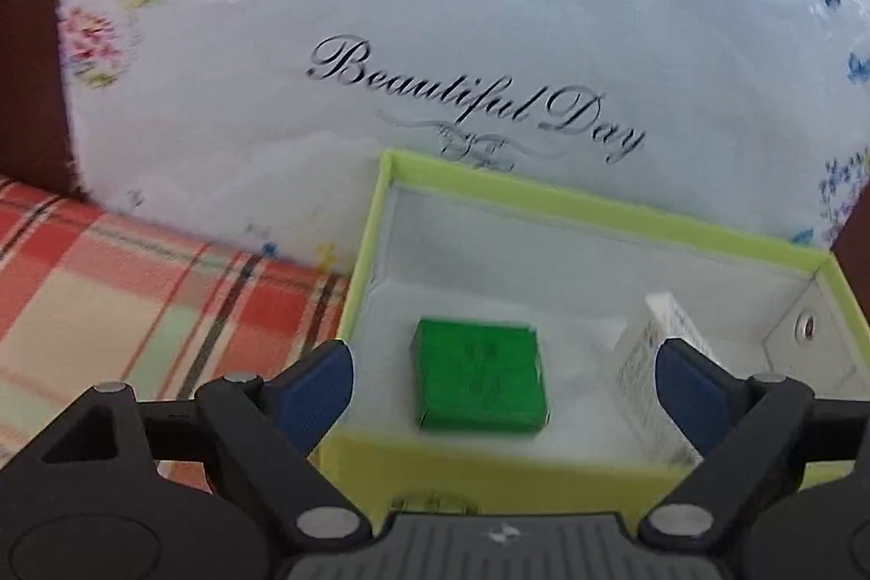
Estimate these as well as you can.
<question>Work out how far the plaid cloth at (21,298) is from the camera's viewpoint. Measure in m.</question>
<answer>Close to 0.249 meters.</answer>
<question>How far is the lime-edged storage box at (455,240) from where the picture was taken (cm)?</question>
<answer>It's roughly 32.5 centimeters from the lens.</answer>
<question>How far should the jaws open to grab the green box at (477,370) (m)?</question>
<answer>0.062 meters, roughly.</answer>
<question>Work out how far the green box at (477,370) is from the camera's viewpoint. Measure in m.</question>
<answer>0.288 meters.</answer>
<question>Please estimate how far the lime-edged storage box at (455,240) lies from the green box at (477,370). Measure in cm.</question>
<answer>Looks like 7.4 centimeters.</answer>
